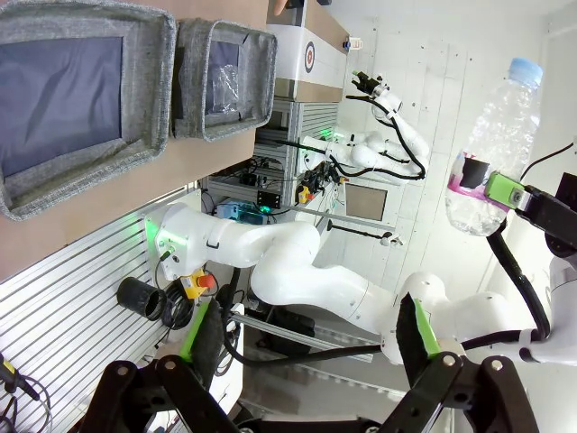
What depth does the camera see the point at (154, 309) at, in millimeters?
744 millimeters

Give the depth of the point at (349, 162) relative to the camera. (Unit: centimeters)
178 centimeters

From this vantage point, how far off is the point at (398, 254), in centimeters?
362 centimeters

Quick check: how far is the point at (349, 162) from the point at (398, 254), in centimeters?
217 centimeters

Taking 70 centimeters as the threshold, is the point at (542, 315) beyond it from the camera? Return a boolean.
false

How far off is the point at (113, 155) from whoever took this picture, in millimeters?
425 millimeters

